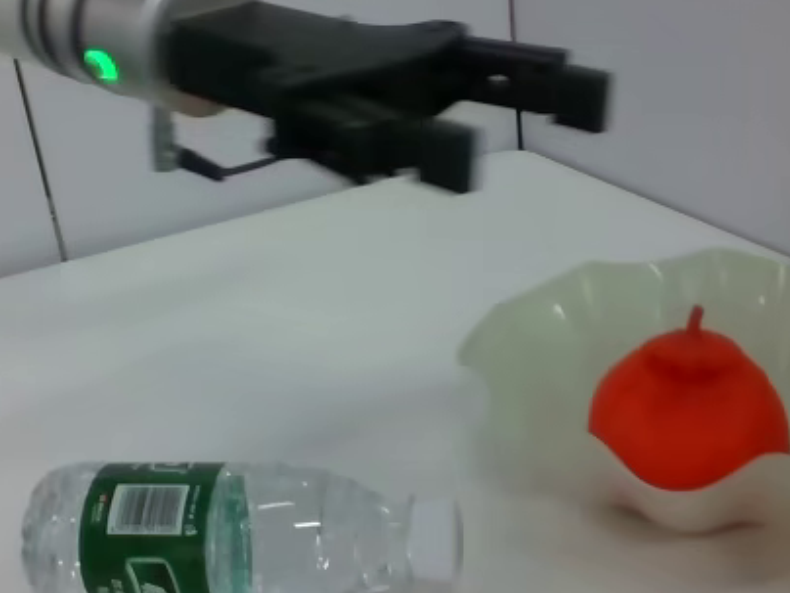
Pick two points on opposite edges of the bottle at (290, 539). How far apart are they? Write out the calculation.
Actual size ≈ 18.0 cm
Edge pixels: (24, 539), (460, 539)
Size in pixels = 460 − 24 = 436 px
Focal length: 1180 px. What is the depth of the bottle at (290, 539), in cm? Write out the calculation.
Distance from the camera = focal length × actual size ÷ size in pixels = 1180 × 18.0 ÷ 436 = 48.7 cm
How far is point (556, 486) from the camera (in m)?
0.551
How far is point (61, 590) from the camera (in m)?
0.489
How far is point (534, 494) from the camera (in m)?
0.547
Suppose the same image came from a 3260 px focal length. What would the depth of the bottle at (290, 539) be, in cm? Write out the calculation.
Distance from the camera = focal length × actual size ÷ size in pixels = 3260 × 18.0 ÷ 436 = 134.6 cm
